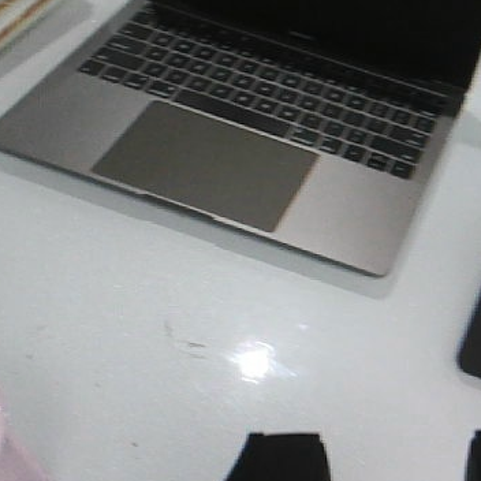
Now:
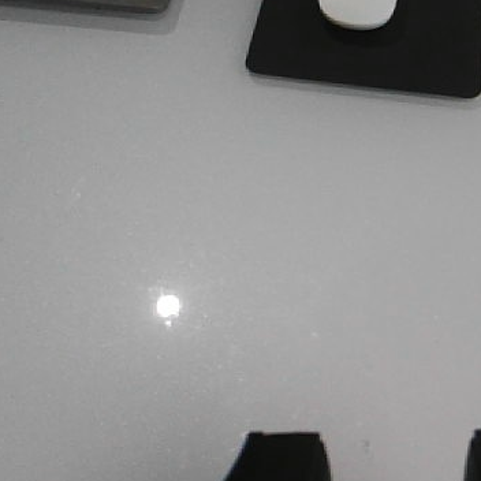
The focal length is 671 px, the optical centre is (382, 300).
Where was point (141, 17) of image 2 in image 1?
[360, 274]
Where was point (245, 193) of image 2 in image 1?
out of view
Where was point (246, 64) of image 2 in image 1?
[457, 360]
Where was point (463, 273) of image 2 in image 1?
out of view
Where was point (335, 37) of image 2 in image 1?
out of view
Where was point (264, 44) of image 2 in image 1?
[479, 341]
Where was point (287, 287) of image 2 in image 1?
out of view
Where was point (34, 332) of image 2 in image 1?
out of view
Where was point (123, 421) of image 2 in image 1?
out of view
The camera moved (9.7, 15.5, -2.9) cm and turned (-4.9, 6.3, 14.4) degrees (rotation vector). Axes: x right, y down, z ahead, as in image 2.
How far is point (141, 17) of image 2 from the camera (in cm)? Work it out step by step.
Match in image 1: (360, 274)
Lens distortion: small
Corrected for the turn = (360, 274) rotated by (4.9, -6.3, -14.4) degrees = (273, 232)
Shift in y = 232 - 17 = 215 px
Pixels from centre = 232 - 300 = -68 px
Depth = (focal length * move down - pixels from centre * move ahead) / shift = (671 * 15.5 - (-68) * (-2.9)) / 215 = (10400.5 - 197.2) / 215 = 10203.3 / 215 = 47.5 cm
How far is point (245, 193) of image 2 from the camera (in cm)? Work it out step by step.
Match in image 1: out of view, so can't triangulate
Depth: about 40.7 cm
